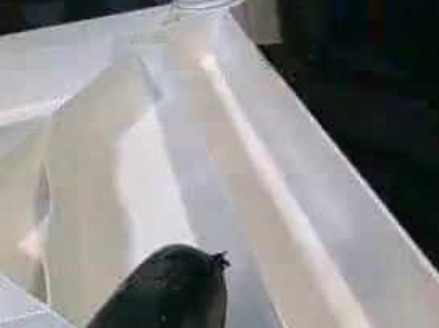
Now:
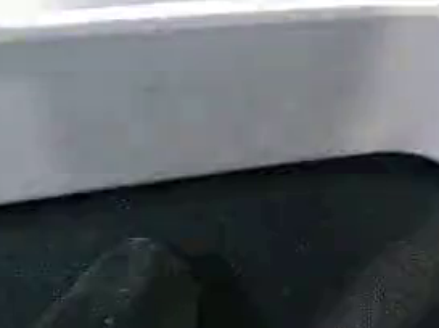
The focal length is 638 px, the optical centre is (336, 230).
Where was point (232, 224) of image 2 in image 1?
out of view
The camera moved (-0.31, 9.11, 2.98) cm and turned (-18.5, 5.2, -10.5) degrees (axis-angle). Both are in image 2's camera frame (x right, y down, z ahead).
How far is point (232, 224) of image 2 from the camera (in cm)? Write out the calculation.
Same point in image 1: out of view, so can't triangulate
Estimated depth: about 13.8 cm
